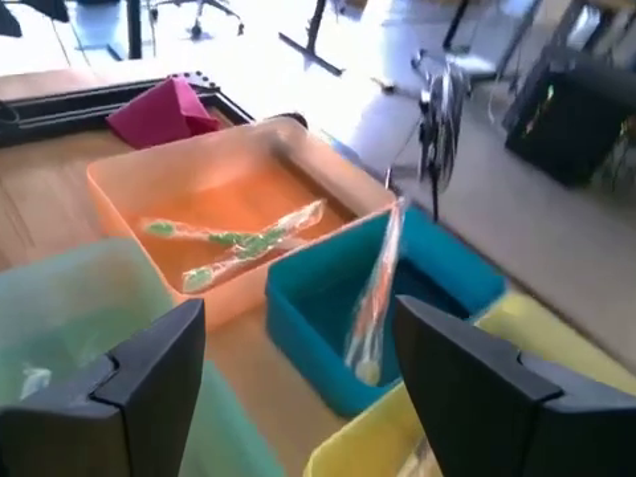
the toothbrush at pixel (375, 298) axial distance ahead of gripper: 0.23 m
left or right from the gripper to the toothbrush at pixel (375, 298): right
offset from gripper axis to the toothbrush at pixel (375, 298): right: 0.08 m, down: 0.12 m
